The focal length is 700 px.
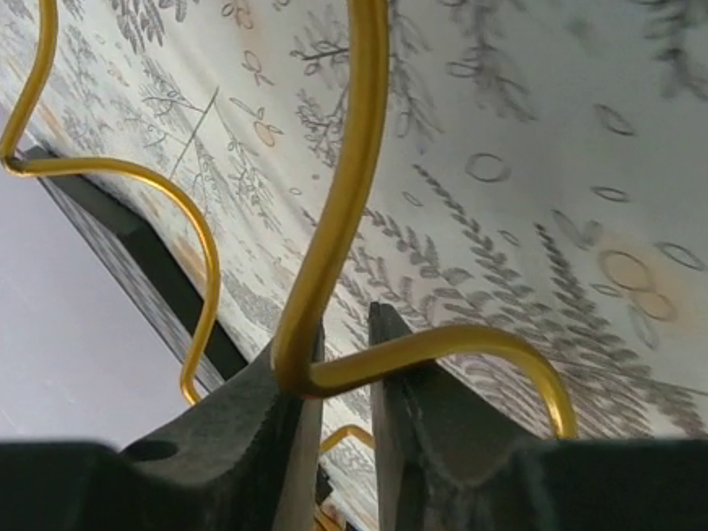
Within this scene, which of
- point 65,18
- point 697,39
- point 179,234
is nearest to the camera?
point 697,39

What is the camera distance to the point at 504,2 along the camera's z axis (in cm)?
8.7

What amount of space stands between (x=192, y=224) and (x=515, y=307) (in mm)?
226

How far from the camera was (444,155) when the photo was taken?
0.400 feet

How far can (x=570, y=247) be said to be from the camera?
4.38 inches

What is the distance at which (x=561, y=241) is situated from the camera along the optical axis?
0.112m

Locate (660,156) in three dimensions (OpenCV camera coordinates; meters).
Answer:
(0.037, -0.013, 0.084)

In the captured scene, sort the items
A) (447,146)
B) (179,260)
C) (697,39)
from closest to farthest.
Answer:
(697,39) → (447,146) → (179,260)

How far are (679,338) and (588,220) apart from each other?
0.023 m

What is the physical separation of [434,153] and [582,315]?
0.125 feet

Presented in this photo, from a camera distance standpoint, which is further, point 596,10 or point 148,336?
point 148,336

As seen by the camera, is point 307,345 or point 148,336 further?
point 148,336

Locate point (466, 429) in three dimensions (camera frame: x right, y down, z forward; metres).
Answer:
(0.013, 0.018, 0.080)

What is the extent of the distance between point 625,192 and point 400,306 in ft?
0.335

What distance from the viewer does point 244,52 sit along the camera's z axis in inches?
6.22

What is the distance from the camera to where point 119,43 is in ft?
0.752

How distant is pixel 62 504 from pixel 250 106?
0.506 ft

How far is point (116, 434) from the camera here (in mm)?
886

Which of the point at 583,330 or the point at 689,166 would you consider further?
the point at 583,330

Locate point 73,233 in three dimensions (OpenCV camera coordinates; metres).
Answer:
(-0.340, -0.040, 0.848)

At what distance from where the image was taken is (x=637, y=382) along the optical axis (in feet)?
0.403

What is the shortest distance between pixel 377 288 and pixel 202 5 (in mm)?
85

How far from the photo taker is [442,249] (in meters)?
0.147
